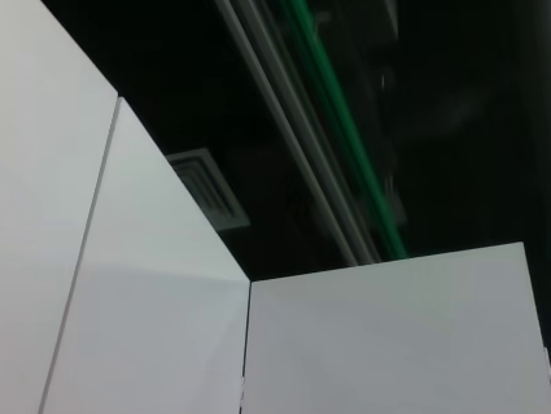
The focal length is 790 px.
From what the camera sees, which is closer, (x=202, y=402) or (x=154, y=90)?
(x=202, y=402)

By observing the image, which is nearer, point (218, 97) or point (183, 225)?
point (183, 225)

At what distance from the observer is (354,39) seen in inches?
121.54

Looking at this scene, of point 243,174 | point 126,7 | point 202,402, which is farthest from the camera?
point 243,174

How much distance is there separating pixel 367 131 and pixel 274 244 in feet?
3.101

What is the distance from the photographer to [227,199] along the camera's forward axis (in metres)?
3.826

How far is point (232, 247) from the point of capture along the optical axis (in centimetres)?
417.7

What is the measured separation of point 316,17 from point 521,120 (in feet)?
4.068

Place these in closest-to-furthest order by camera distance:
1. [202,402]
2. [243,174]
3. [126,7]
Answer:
[202,402] → [126,7] → [243,174]

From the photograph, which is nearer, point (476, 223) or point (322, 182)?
point (322, 182)

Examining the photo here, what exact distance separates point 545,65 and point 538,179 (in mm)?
843

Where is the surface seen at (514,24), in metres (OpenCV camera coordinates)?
(0.946, -0.727, 3.146)

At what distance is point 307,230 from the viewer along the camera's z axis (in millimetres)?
4025

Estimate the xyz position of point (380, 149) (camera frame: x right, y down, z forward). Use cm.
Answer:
(49.0, -26.7, 367.6)

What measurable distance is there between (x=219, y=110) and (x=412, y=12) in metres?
0.880

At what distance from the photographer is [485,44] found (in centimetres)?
323.0

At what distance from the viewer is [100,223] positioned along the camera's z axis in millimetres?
830

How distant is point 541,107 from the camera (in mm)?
3434

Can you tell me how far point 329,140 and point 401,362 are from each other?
7.130 ft

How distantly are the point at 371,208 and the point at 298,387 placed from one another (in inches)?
98.01

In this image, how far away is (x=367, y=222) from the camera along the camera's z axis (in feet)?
12.013

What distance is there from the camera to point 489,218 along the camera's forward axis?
4.247 m

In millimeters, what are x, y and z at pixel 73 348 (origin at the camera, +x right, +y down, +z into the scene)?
(-187, 131, 733)
